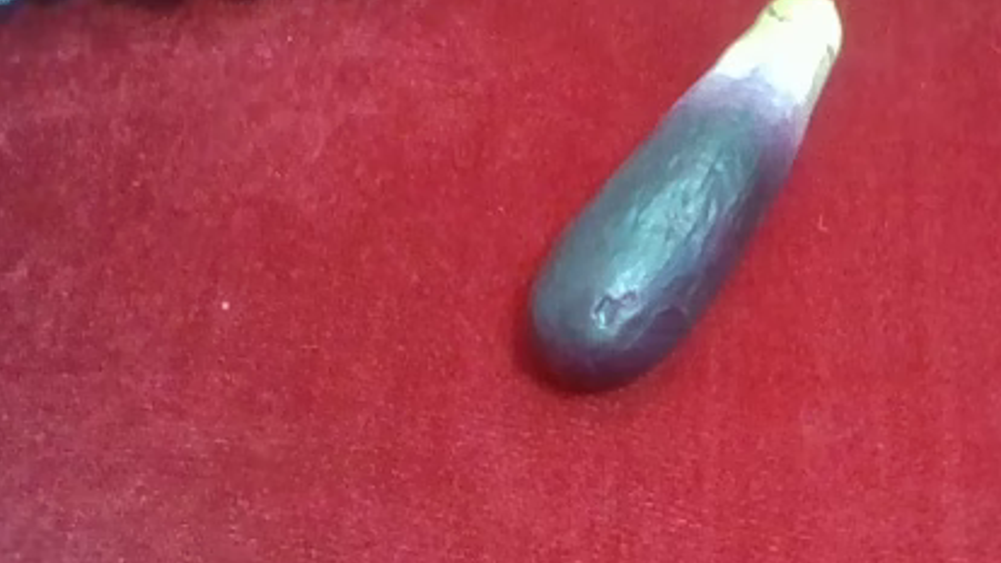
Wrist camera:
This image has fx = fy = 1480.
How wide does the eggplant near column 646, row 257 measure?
The eggplant near column 646, row 257: about 4.0 centimetres.
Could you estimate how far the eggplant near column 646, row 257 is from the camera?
I'd say 39.2 centimetres.
